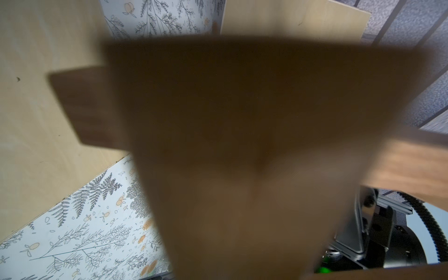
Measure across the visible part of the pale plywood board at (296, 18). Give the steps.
Real size: about 29.6 cm
Endpoints: (224, 13), (366, 23)
Apparent size = sqrt((366 - 224)^2 + (23 - 13)^2) = 142 px
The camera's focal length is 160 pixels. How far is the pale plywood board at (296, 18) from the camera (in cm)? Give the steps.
Depth = focal length * real size / apparent size = 160 * 29.6 / 142 = 33.4 cm
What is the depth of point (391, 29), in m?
0.384
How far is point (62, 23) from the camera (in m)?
0.158
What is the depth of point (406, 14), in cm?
35.5
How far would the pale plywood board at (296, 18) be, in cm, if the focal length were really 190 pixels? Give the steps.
Depth = focal length * real size / apparent size = 190 * 29.6 / 142 = 39.6 cm
